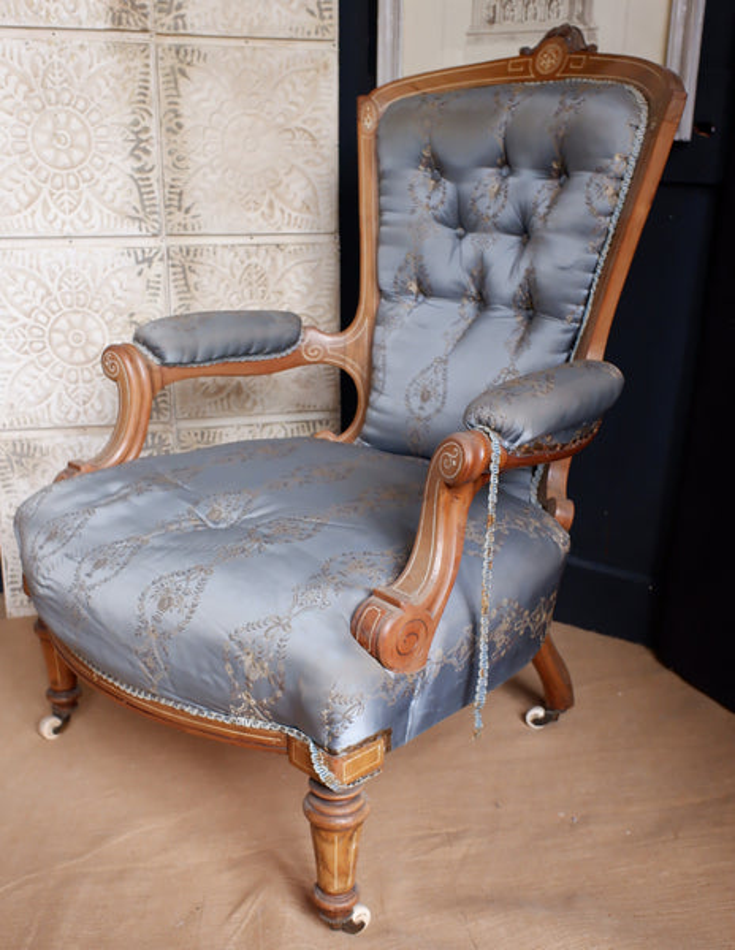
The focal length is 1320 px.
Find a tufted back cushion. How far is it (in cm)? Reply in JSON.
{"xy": [490, 241], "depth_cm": 199.1}
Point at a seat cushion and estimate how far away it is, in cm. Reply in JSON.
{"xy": [273, 586], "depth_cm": 154.2}
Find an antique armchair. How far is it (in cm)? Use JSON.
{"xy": [415, 471], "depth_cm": 189.3}
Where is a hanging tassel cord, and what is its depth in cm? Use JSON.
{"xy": [487, 585], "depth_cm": 158.3}
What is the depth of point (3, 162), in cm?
224.9
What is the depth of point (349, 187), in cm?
246.8
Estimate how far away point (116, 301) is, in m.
2.359
